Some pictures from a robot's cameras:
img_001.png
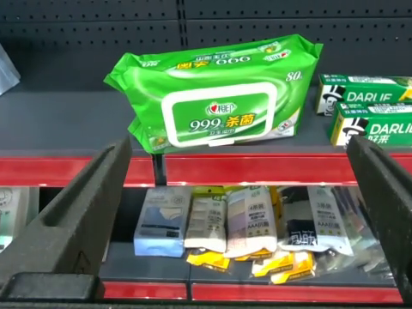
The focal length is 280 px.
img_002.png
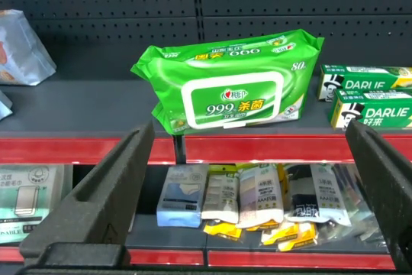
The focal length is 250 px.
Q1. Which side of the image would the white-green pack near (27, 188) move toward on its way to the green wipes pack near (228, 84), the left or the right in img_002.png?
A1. right

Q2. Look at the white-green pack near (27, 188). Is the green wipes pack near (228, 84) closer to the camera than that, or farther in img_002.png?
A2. closer

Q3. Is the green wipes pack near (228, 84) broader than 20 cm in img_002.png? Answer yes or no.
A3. no

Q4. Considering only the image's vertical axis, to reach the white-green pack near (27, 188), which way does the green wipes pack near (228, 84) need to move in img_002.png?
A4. down

